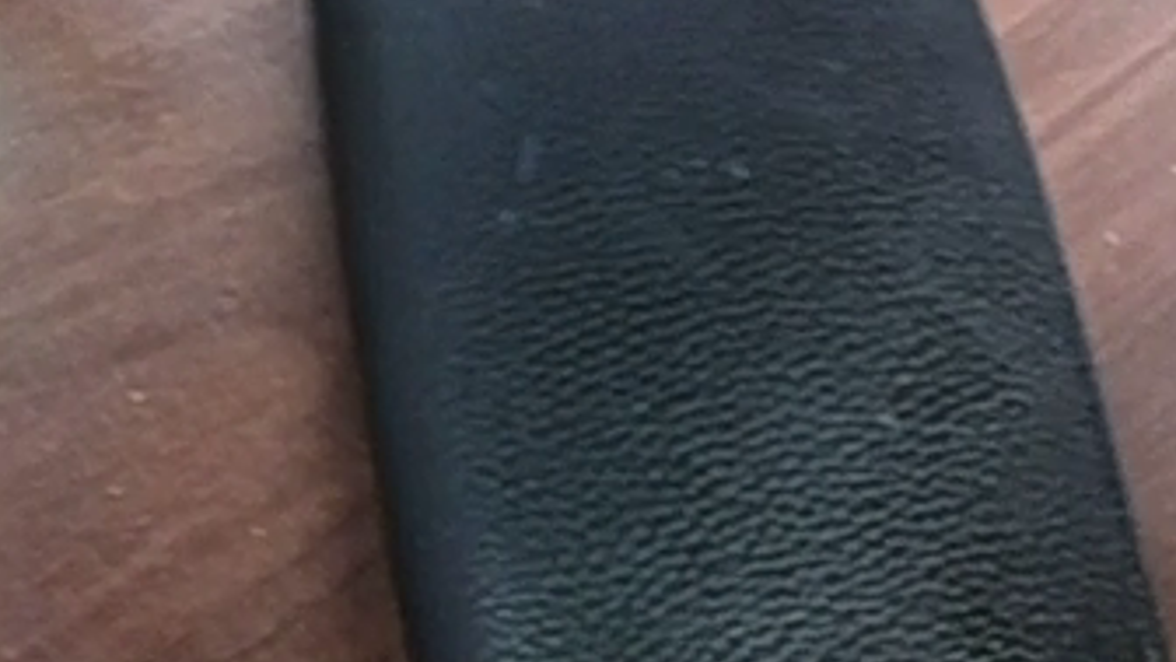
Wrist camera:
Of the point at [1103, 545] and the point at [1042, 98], the point at [1042, 98] is lower.
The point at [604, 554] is 3.3 cm above the table.
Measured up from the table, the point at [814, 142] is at 3.9 cm.
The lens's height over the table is 18.1 cm.
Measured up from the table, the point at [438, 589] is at 2.7 cm.
